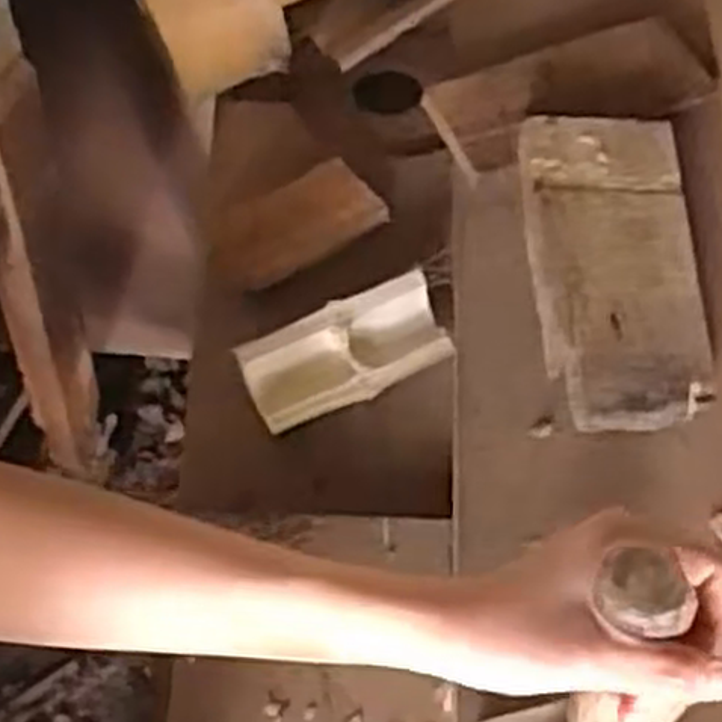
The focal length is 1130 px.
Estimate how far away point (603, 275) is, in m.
0.677
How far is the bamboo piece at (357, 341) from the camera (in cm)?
70.3
